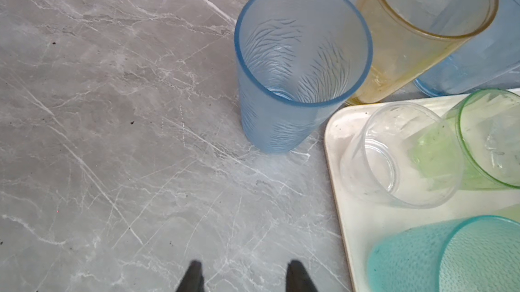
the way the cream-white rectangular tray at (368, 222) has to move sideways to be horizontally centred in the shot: left.
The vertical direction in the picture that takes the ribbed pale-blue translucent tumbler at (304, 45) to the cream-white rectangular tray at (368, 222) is down.
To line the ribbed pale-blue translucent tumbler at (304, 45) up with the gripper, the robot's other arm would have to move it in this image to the left.
